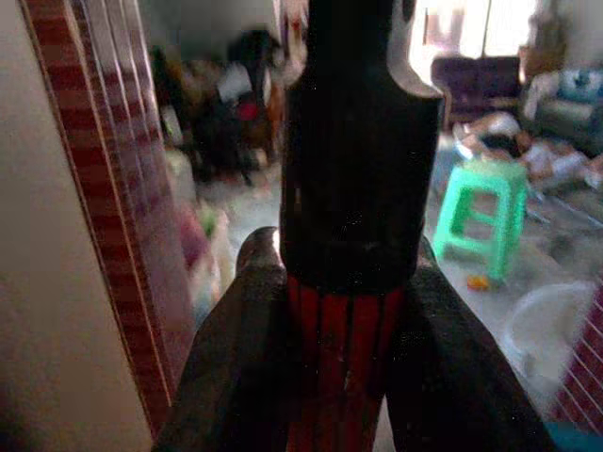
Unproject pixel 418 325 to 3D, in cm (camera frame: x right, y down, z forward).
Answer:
(1.8, 1.6, 6.2)

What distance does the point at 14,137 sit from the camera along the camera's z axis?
0.475m

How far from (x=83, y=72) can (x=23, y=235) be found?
26.9cm

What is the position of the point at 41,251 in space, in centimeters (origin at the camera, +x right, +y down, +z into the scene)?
(-38.4, 3.9, 55.7)

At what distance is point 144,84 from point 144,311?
13.65 inches

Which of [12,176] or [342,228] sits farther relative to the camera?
[12,176]

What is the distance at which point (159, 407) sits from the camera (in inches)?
27.65

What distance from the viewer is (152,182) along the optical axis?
0.605 meters

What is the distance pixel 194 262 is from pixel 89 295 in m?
0.396

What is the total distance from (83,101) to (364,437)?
49.0 centimetres

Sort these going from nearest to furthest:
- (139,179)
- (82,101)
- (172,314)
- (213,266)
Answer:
1. (82,101)
2. (139,179)
3. (172,314)
4. (213,266)

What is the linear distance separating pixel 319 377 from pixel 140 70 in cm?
61.3

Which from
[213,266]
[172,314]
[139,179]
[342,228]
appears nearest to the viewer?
[342,228]

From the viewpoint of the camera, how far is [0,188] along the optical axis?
511 millimetres

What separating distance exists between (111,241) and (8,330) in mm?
292

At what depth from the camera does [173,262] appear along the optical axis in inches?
27.38

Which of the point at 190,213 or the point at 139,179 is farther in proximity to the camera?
the point at 190,213

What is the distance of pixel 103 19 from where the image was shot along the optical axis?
1.501 feet

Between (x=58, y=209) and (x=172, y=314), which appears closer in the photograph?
(x=58, y=209)

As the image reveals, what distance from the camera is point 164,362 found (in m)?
0.649

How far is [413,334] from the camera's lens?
63mm

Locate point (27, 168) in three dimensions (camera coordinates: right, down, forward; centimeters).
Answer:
(-35.9, -7.4, 49.4)

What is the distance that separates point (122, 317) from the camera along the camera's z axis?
601 mm
